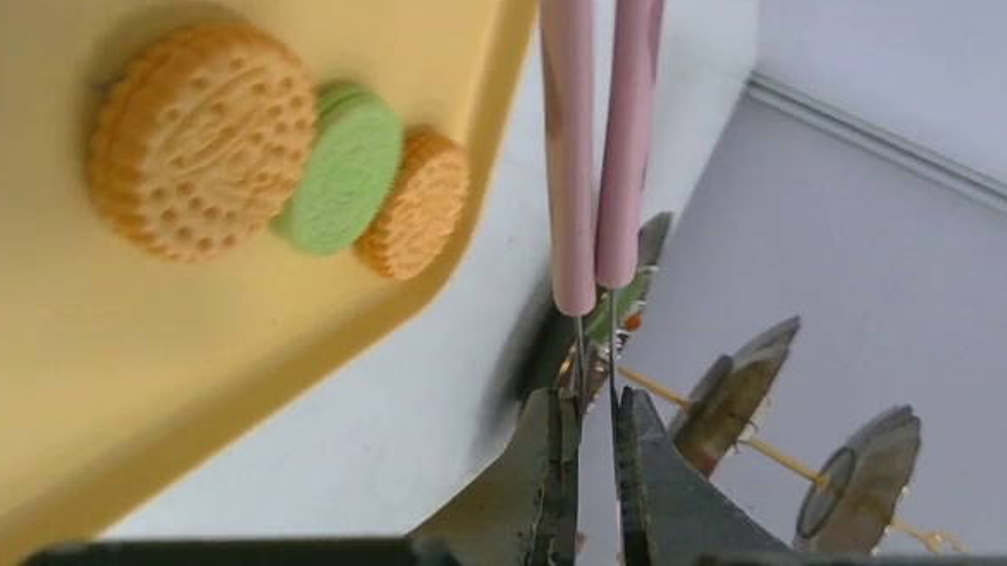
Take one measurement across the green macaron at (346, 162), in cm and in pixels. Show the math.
Actual size ~ 4.5 cm
Opposite edges: (314, 253), (372, 93)
Size in pixels = sqrt((372 - 314)**2 + (253 - 93)**2) = 170 px
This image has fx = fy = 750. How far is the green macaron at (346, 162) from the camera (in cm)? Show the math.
Depth = focal length * actual size / size in pixels = 750 * 4.5 / 170 = 19.9 cm
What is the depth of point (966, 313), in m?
0.958
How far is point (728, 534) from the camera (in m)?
0.078
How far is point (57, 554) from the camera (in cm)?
3.4
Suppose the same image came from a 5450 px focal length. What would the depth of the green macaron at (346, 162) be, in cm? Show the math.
Depth = focal length * actual size / size in pixels = 5450 * 4.5 / 170 = 144.3 cm
